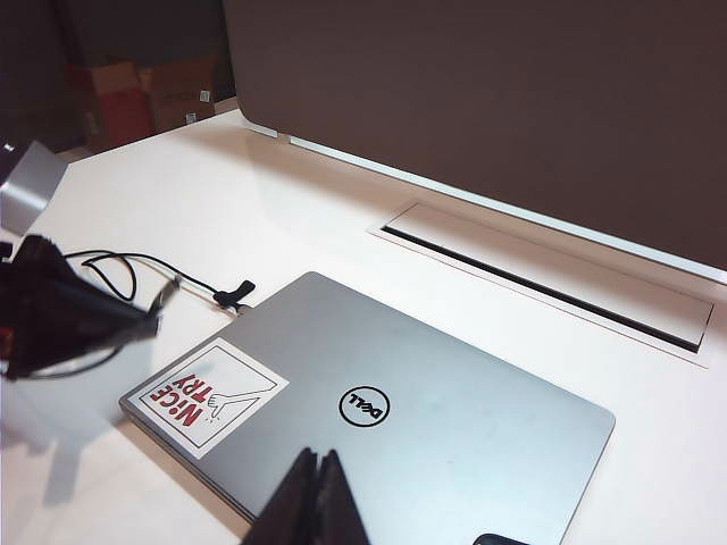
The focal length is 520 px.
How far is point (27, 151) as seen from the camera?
0.887 ft

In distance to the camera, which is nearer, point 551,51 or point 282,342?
point 282,342

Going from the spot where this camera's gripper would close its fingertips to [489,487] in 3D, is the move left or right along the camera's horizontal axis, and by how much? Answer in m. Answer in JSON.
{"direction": "right", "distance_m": 0.090}

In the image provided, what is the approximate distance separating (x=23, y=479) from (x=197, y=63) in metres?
2.729

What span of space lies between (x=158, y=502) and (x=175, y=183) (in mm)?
535

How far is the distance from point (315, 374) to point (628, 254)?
422mm

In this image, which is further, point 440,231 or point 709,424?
point 440,231

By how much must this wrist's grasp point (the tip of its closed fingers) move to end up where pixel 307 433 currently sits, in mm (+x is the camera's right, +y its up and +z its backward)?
(-38, -85, -292)

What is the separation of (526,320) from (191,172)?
0.567 metres

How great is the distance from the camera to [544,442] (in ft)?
1.260

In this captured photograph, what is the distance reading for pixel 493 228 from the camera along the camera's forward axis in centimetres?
67.7

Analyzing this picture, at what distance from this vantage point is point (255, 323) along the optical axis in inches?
19.29

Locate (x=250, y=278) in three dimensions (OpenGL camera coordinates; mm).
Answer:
(-135, -9, -583)

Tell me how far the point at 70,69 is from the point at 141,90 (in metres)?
0.309

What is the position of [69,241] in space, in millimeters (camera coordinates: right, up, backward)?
(-374, 37, -648)

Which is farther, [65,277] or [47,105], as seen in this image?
[47,105]

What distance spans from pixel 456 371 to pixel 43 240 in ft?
1.052

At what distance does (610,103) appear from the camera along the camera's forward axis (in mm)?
543

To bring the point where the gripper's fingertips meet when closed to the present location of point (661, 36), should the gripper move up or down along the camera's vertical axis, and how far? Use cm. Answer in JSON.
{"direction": "up", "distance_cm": 25.6}

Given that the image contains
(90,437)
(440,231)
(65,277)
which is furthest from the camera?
(440,231)

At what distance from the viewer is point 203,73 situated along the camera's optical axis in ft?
9.073

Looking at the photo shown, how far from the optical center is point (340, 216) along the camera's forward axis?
2.311ft

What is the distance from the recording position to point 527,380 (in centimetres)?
43.3

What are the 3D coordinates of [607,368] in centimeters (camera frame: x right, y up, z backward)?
(21.6, -8.9, -47.4)

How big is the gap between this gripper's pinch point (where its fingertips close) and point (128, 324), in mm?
284

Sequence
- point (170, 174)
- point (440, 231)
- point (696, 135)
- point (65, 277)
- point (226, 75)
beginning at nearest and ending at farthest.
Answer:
point (65, 277)
point (696, 135)
point (440, 231)
point (170, 174)
point (226, 75)

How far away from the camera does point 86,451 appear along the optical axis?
398 millimetres
